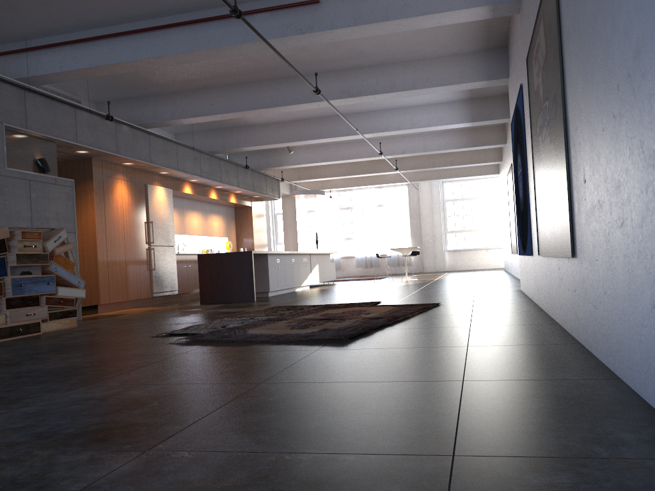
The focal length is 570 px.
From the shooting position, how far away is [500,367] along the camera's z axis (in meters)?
3.17

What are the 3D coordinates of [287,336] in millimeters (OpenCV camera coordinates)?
(-555, 682, 4906)

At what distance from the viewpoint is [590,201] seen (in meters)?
3.23

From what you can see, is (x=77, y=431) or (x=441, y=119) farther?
(x=441, y=119)

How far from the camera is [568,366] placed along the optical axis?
3.09 m

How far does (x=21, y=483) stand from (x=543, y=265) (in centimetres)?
508

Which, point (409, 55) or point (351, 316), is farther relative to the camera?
point (409, 55)

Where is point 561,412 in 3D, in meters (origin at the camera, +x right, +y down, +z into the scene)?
(0.83, 0.61, 2.24)

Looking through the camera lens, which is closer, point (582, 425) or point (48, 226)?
point (582, 425)

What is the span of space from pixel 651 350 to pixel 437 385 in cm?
101

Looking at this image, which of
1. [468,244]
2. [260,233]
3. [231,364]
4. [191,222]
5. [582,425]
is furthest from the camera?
[468,244]

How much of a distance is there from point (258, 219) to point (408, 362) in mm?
14081

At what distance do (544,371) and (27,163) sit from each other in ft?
25.1

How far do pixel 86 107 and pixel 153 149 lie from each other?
6.24 feet

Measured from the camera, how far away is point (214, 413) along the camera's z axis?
2.55 metres

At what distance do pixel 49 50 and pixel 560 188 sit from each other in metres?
7.08

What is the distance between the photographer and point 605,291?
2.97 m

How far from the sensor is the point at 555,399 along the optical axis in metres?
2.44

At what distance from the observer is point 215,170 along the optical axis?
13410 mm

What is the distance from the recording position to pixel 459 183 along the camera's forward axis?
23703 millimetres

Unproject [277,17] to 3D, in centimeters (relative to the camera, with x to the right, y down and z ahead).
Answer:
(-92, -298, 703)

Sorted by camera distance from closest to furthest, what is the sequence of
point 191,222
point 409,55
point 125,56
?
point 125,56
point 409,55
point 191,222

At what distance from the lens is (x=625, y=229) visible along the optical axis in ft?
8.15
